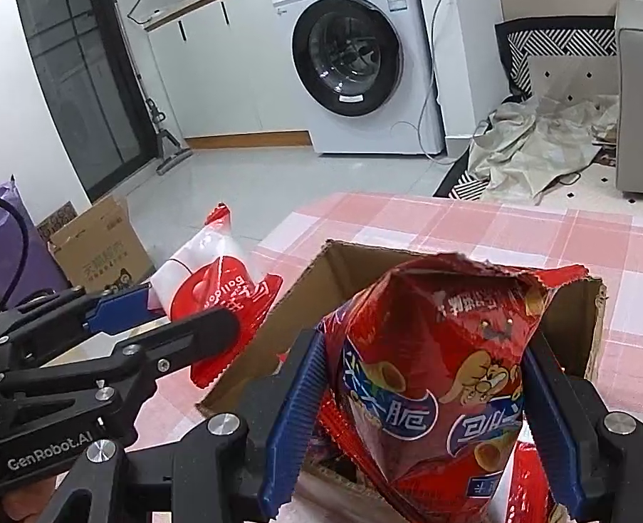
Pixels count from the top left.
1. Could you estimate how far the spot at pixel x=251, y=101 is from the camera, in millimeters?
approx. 2518 millimeters
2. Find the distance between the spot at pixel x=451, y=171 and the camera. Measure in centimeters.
approx. 191.7 centimeters
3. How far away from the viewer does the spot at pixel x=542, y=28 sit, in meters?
approx. 1.953 meters
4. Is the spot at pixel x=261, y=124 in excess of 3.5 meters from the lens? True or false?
false
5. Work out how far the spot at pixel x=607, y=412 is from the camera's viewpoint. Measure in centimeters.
approx. 7.1 centimeters
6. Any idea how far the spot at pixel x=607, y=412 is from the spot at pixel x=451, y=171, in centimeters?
approx. 197.4 centimeters
